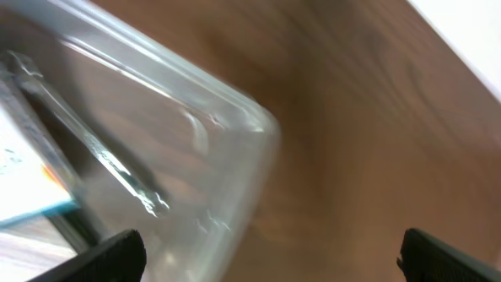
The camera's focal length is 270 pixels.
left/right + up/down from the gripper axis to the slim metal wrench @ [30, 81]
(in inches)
Move 7.4 in to the left and 1.2 in up.
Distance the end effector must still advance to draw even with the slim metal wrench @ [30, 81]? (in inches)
Still 5.7 in.
